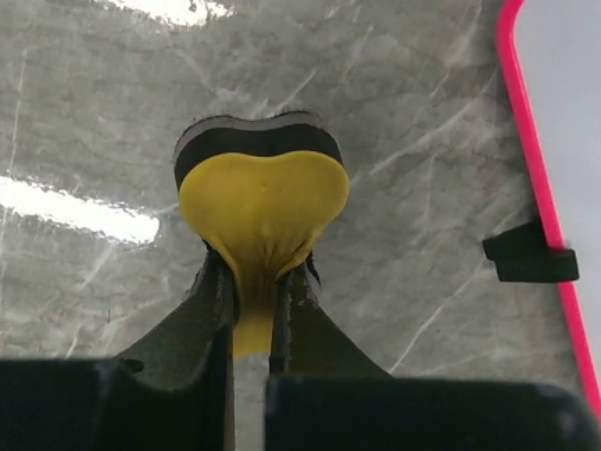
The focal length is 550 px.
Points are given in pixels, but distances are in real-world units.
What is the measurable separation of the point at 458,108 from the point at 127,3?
0.139 metres

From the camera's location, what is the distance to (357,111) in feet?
0.729

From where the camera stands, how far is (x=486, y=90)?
0.227 m

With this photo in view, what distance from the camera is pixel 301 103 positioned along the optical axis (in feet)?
0.715

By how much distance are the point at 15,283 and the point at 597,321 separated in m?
0.245

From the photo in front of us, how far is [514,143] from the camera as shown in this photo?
0.237 m

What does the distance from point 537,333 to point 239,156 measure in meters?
0.212

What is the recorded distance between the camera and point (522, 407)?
0.032 metres

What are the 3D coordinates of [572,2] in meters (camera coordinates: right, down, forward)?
(0.091, -0.075, 0.181)

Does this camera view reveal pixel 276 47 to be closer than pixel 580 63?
No

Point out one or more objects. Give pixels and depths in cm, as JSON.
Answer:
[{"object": "yellow eraser", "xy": [261, 201], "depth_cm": 12.0}]

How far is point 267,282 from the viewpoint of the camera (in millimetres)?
122

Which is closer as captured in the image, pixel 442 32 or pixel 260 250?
pixel 260 250

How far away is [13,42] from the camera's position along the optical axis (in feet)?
0.641

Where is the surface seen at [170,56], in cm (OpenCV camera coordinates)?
(-5.0, -6.5, 20.5)

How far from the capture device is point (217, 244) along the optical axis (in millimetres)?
122

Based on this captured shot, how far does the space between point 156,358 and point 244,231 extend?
1.91 inches

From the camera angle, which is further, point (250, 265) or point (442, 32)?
point (442, 32)
